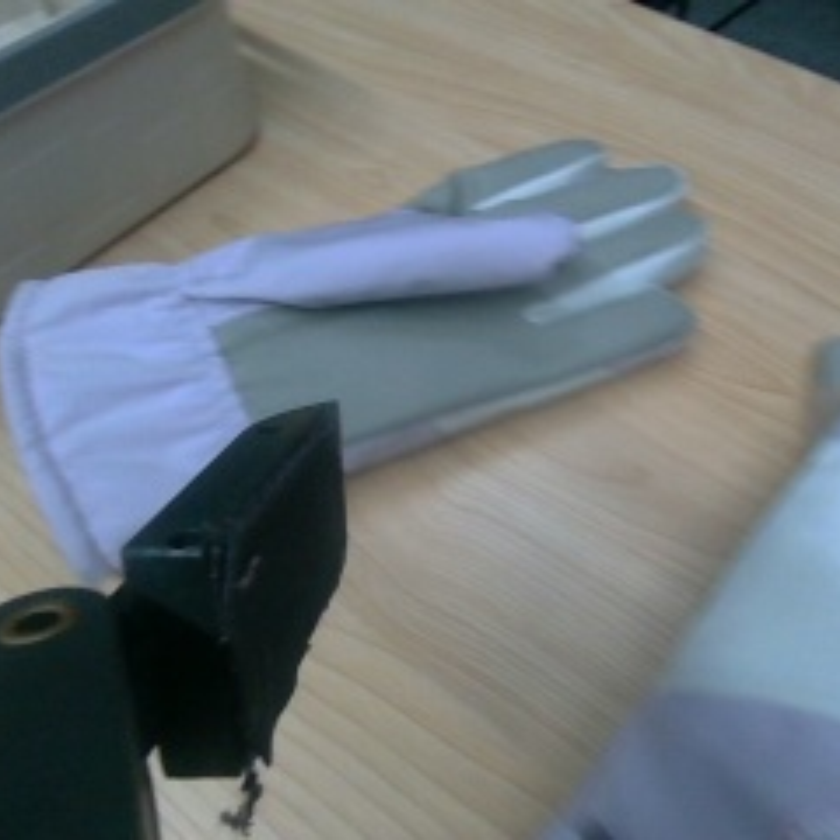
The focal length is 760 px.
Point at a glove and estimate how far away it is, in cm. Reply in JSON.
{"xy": [439, 313], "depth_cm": 26.1}
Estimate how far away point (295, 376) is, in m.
0.24
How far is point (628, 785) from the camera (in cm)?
17.2
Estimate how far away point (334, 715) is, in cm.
21.7
